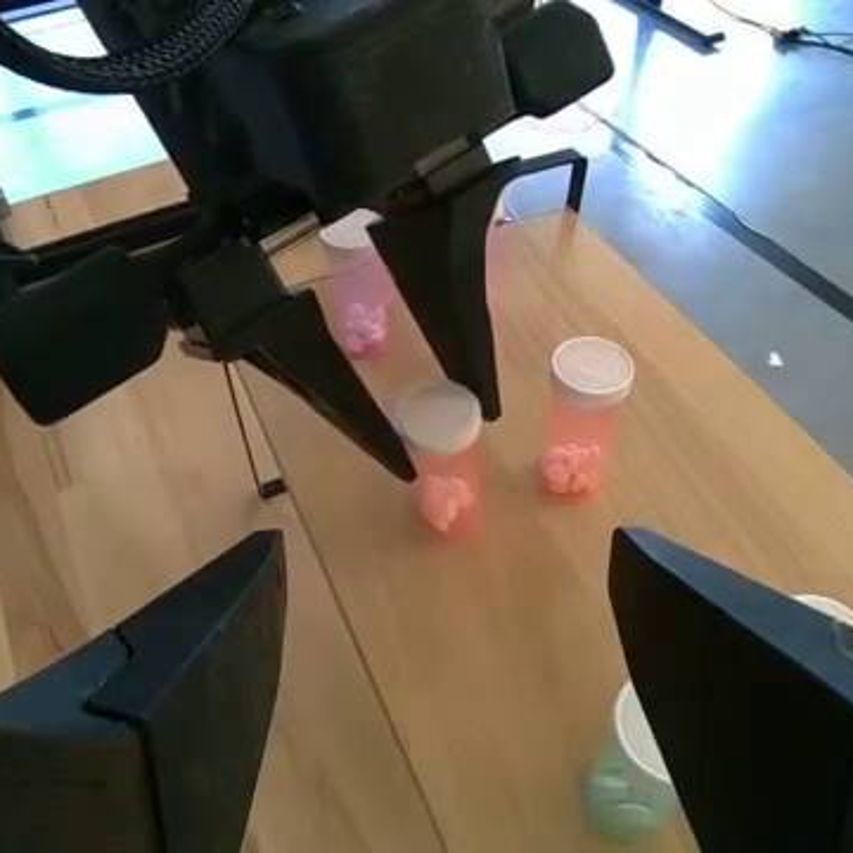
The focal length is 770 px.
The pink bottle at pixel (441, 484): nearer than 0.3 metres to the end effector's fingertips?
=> yes
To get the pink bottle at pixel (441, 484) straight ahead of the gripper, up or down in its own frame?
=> down
